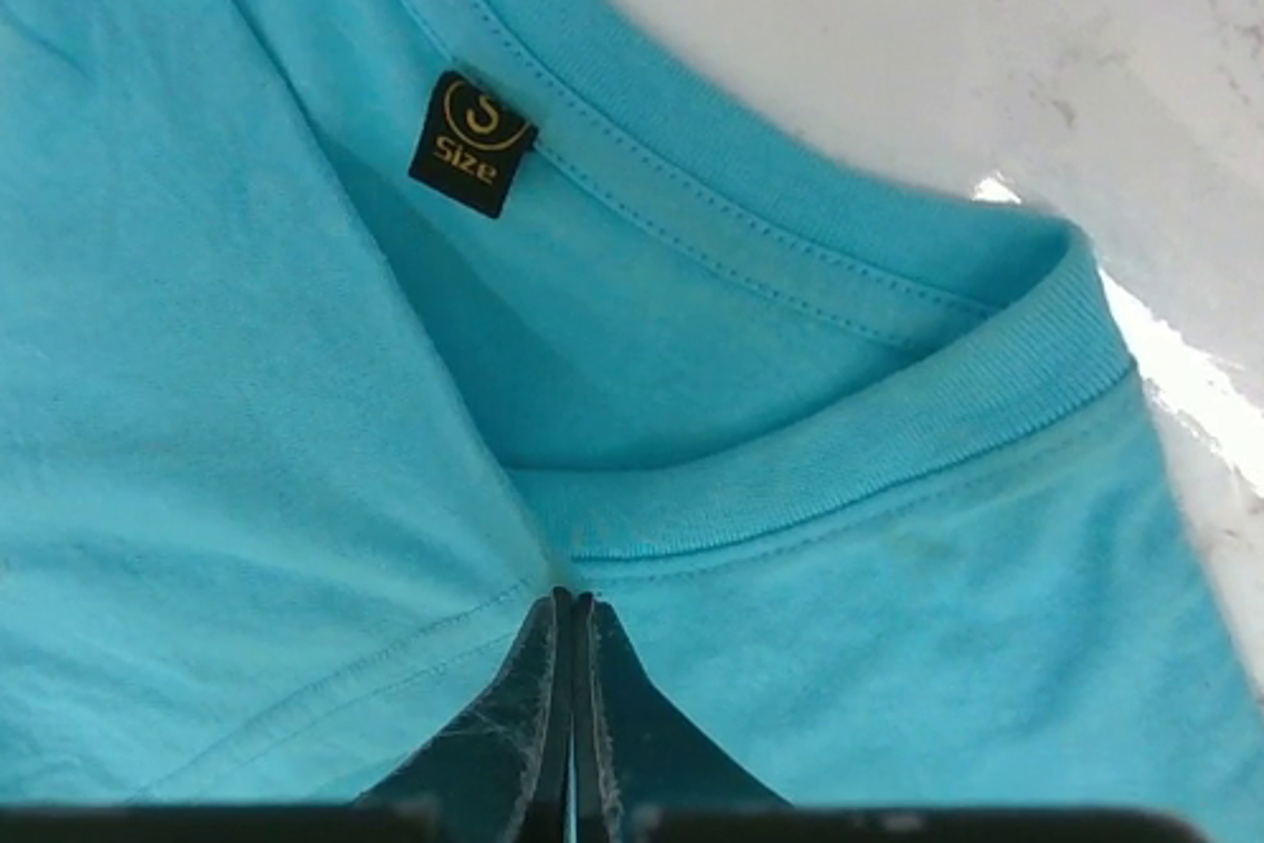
Suppose the size label seen at x=470, y=140 stays put and the ribbed collar seen at x=846, y=458 is blown toward it. Would the ribbed collar seen at x=846, y=458 drift to the right in the photo? No
Suppose this picture is shown in a mirrored, selfie-style preview. Does the ribbed collar seen at x=846, y=458 appear on the right or left side of the size label seen at x=470, y=140? Left
